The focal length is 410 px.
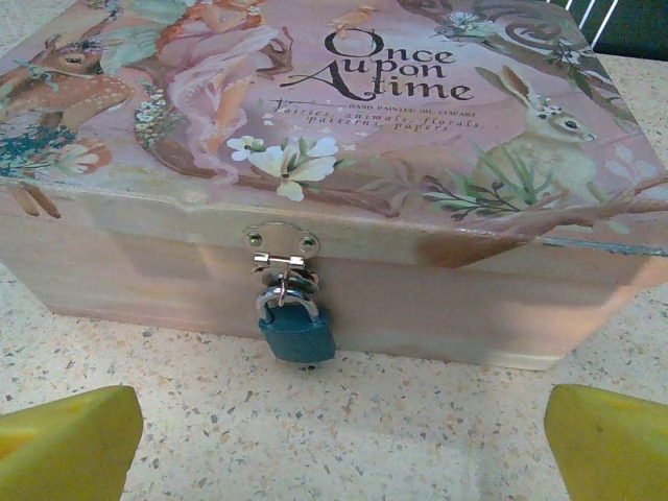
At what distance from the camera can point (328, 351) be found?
0.526 feet

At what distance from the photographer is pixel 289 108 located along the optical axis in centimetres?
14.7

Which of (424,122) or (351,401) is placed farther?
(351,401)

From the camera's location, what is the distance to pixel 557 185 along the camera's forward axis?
0.412 ft

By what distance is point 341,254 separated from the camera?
12.3 centimetres

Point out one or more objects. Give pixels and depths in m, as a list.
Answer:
- hasp [280,249]: 0.123 m
- padlock [297,334]: 0.146 m
- pink tin [438,283]: 0.131 m

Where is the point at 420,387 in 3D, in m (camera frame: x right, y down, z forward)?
(0.036, 0.056, 0.171)

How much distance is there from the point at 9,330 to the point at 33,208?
0.09m

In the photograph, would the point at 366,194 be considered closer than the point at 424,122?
Yes

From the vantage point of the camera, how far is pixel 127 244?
0.13 m

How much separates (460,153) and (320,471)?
0.404ft

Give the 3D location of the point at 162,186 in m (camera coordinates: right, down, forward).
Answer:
(-0.050, -0.020, 0.118)

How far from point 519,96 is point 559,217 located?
6.4 cm

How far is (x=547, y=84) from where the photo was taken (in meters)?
0.16

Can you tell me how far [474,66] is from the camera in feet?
0.56

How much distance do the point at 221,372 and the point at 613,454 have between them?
0.459 ft

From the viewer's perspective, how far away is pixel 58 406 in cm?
8.1

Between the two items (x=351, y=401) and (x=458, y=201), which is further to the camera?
(x=351, y=401)
